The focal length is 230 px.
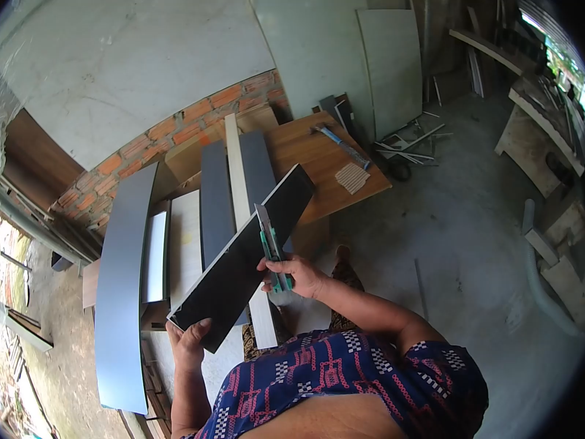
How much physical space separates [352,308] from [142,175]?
0.865 m

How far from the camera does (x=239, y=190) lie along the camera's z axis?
0.710m

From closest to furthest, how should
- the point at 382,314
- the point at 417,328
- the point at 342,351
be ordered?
the point at 342,351
the point at 417,328
the point at 382,314

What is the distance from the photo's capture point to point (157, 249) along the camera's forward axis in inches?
23.19

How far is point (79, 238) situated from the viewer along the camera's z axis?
1.008 meters

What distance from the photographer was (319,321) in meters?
1.040

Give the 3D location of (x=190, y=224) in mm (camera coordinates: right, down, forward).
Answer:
(-331, 19, 685)

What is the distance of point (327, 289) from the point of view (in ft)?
1.261

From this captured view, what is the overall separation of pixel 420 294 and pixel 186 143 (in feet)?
5.030

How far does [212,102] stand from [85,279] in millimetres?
1138

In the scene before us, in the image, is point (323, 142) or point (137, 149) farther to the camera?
point (137, 149)

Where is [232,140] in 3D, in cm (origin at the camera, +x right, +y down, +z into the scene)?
(-23.9, -31.8, 84.4)

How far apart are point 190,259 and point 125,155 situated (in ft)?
2.650

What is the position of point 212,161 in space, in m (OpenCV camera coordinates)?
(-0.308, -0.225, 0.816)

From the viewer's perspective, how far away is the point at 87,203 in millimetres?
948

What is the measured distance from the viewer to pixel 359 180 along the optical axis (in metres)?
0.684

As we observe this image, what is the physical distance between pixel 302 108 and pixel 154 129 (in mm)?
790

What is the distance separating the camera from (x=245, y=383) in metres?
0.239

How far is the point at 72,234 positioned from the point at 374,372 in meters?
1.746

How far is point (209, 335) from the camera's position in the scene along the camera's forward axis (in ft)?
0.958

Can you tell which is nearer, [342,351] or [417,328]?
[342,351]

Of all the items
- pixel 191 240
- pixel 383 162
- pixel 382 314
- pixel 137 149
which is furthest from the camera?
pixel 383 162

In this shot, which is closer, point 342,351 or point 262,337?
point 342,351
